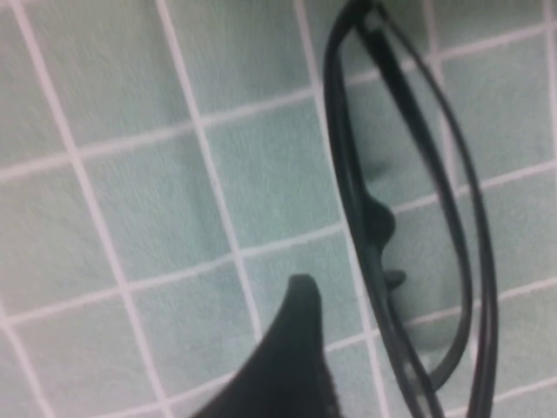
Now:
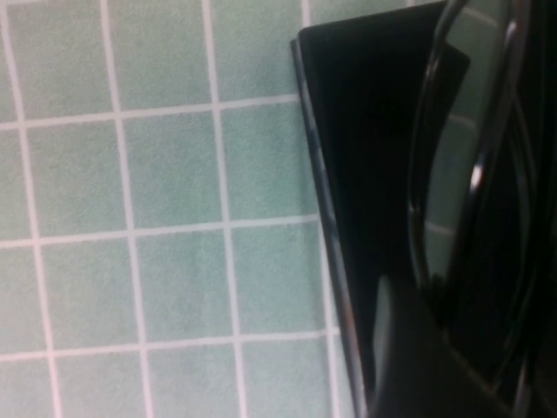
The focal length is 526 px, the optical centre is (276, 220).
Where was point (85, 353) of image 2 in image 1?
out of view
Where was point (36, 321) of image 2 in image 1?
out of view
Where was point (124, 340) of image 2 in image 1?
out of view
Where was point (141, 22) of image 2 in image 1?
out of view
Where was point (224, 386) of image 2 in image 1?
out of view
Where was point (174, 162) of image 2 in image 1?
out of view
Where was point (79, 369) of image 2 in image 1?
out of view
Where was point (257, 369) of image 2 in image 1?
out of view
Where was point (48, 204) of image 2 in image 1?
out of view
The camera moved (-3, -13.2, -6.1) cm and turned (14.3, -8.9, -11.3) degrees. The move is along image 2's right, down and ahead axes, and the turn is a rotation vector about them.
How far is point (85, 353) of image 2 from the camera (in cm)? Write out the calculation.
In image 1: out of view, so can't triangulate
Depth by eye ≈ 22.7 cm
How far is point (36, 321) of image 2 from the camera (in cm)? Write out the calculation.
In image 1: out of view, so can't triangulate
Depth by eye ≈ 22.6 cm
